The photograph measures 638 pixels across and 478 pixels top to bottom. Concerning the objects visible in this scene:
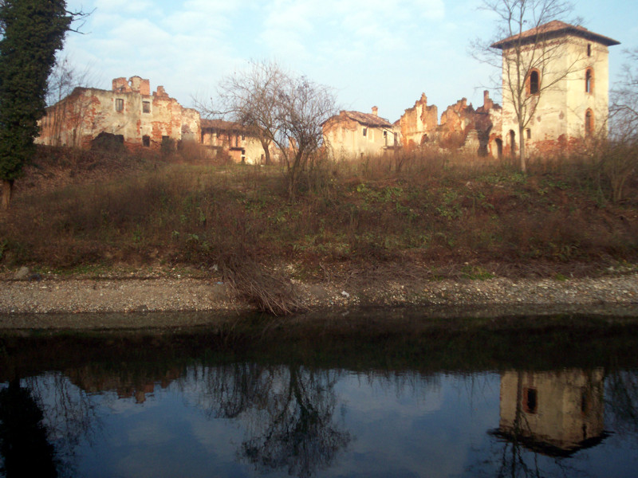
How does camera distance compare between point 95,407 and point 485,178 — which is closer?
point 95,407

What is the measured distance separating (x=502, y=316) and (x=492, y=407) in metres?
6.09

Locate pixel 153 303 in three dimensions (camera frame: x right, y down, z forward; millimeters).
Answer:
(-4827, 1896, 13398)

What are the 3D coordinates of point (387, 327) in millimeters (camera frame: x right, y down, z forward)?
(1788, 2311, 12047)

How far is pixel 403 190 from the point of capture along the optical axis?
20.9m

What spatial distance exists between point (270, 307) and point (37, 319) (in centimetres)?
627

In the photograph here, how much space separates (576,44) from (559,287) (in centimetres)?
2188

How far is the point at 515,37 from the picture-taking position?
25.4 m

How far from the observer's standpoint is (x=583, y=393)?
7641mm

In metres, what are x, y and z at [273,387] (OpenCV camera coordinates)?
(-0.83, 2.69, 8.31)

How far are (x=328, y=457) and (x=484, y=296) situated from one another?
983cm

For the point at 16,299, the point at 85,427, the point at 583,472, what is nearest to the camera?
the point at 583,472

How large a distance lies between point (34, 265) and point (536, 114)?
29.3 m

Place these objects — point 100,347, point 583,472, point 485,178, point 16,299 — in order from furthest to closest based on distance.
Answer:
point 485,178 → point 16,299 → point 100,347 → point 583,472

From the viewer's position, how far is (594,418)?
6824 mm

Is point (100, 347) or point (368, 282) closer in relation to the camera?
point (100, 347)

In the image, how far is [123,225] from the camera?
17344mm

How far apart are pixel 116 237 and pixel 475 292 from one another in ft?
41.1

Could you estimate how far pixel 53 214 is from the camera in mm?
17141

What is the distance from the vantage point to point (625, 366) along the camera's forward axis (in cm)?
890

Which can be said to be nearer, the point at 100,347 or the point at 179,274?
the point at 100,347

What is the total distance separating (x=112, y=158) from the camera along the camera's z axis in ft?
93.5

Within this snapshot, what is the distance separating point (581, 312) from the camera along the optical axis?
1305cm
